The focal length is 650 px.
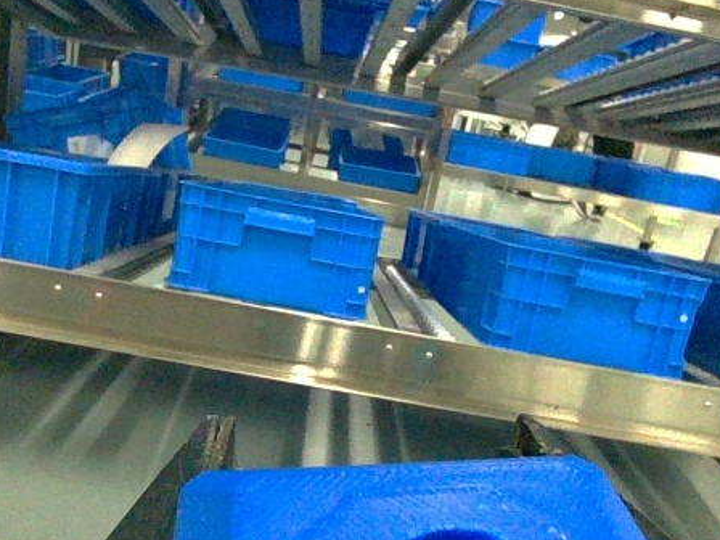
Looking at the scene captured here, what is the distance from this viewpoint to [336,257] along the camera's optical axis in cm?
99.6

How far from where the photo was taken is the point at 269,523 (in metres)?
0.062

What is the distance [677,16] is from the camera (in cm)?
84.1

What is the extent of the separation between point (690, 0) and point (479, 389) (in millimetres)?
569

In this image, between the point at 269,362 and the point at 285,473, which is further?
the point at 269,362

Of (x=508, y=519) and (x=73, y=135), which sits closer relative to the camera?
(x=508, y=519)

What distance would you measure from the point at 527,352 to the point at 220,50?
3.894 feet

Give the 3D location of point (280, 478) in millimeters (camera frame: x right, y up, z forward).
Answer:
(-8, -22, 68)

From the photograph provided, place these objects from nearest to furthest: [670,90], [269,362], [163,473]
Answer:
[163,473] < [269,362] < [670,90]

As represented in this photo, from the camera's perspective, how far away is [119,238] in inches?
45.20

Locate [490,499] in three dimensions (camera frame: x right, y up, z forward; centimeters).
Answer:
(1.3, -2.4, 6.8)

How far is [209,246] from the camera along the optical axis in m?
0.983

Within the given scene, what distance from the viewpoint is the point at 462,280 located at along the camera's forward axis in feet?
3.929

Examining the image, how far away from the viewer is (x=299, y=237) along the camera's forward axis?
988 millimetres

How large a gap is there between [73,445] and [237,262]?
48.1cm

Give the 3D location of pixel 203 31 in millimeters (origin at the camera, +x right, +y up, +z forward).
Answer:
(-403, 614, 1645)

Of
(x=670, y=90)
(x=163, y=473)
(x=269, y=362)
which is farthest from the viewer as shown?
(x=670, y=90)

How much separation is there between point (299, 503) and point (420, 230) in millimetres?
1636

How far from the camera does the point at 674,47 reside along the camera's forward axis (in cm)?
101.5

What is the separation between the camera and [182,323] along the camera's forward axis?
2.962 feet

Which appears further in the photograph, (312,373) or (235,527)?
(312,373)

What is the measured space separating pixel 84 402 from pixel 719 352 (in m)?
1.202

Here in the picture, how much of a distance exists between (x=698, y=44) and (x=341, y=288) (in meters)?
0.636
